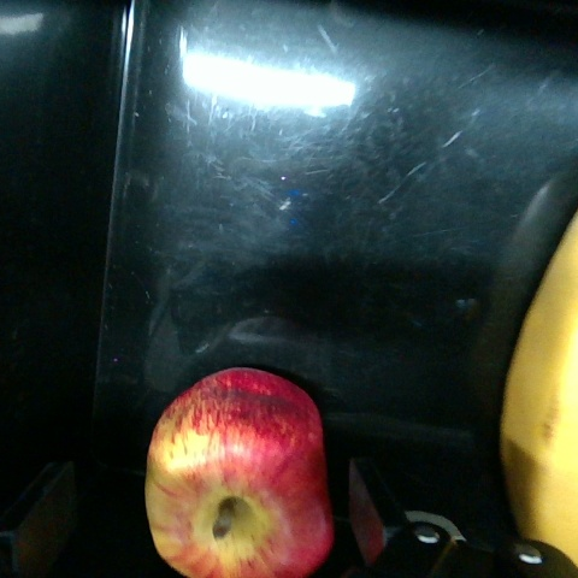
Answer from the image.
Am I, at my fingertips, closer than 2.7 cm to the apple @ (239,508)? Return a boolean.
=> True
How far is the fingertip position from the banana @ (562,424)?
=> 11.9 cm, roughly.
